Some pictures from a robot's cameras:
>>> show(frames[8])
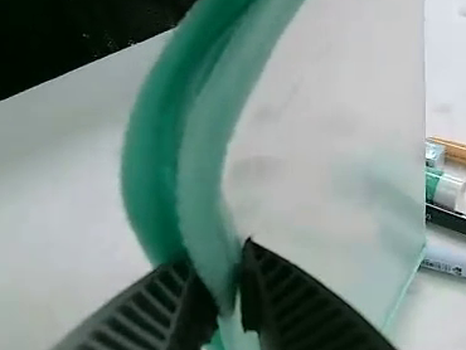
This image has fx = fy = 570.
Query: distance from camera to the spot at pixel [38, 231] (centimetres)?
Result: 37.7 centimetres
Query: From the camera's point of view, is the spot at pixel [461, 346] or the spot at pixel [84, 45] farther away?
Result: the spot at pixel [84, 45]
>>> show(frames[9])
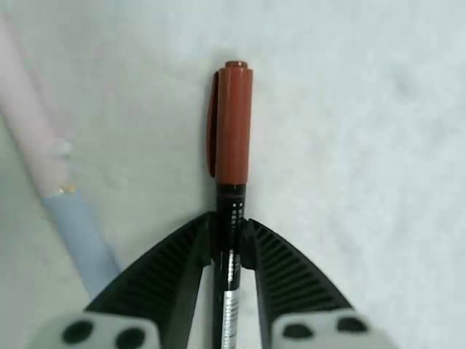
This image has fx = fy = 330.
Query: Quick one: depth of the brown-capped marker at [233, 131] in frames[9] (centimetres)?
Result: 12.0 centimetres
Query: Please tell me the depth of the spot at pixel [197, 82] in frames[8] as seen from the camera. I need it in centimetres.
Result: 10.5 centimetres
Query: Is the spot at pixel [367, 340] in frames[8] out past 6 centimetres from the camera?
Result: yes
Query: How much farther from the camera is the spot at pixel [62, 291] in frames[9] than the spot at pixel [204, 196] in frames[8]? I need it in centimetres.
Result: 2.3 centimetres
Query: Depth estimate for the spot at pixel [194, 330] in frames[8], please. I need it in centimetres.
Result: 11.0 centimetres
